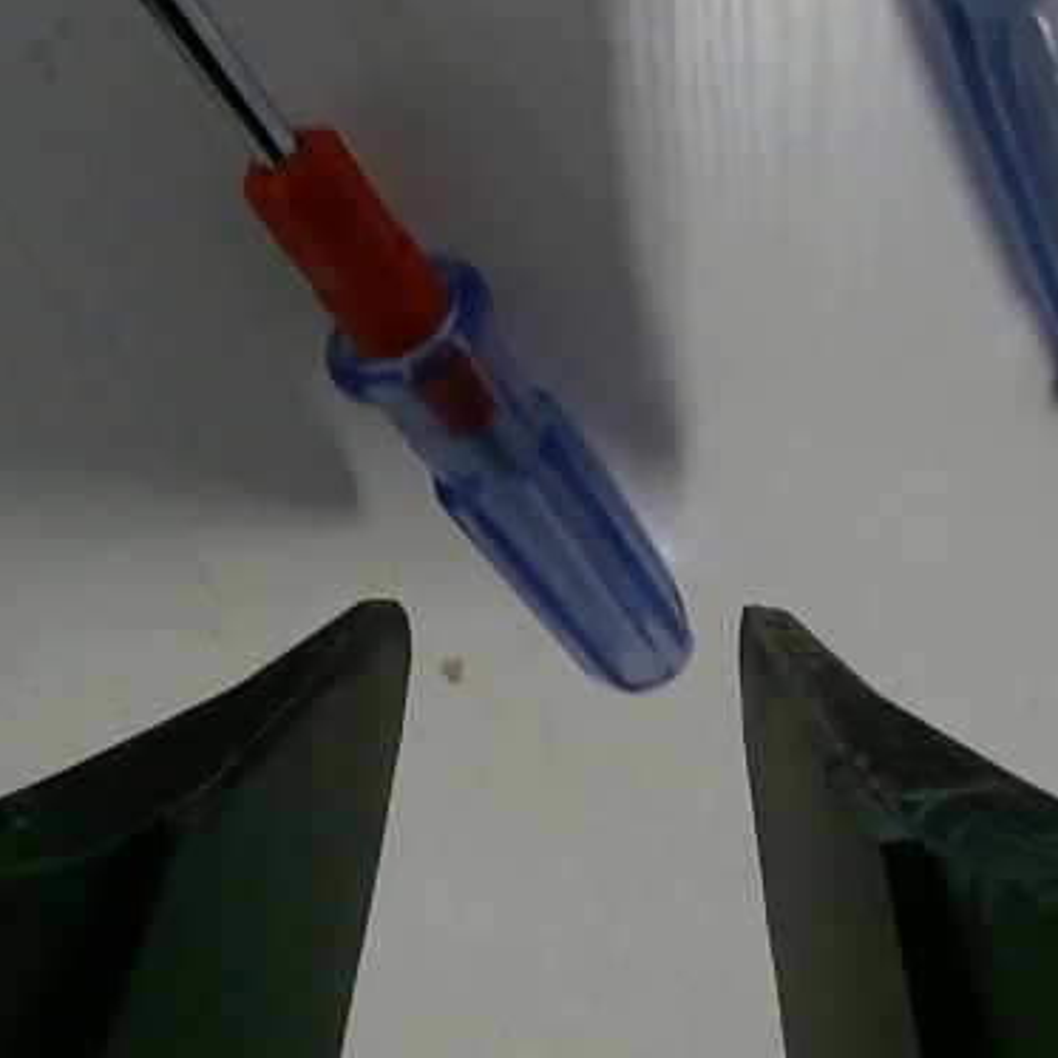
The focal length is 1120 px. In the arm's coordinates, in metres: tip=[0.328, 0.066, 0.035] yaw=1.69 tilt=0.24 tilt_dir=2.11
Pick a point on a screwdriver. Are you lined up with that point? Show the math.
Screwdriver: at (1056, 95)
Going straight down, the gripper lands at: (560, 598)
Error right in the image ≈ 0.053 m
Error up in the image ≈ 0.067 m
Image right, in the arm's axes = (cos(yaw), sin(yaw)) = (cos(1.69), sin(1.69)) = (-0.119, 0.993)
Image up, in the arm's axes = (-sin(yaw), cos(yaw)) = (-0.993, -0.119)
Move = error right · image right + error up · image up = 0.053 · (-0.119, 0.993) + 0.067 · (-0.993, -0.119) = (-0.073, 0.045) m
Goal = tip + move = (0.328, 0.066) + (-0.073, 0.045) = (0.255, 0.111) m
Length of the move = √((-0.073)² + 0.045²) = 0.086 m
Lined up (within 0.02 m)? 0.086 ≥ 0.02, so no
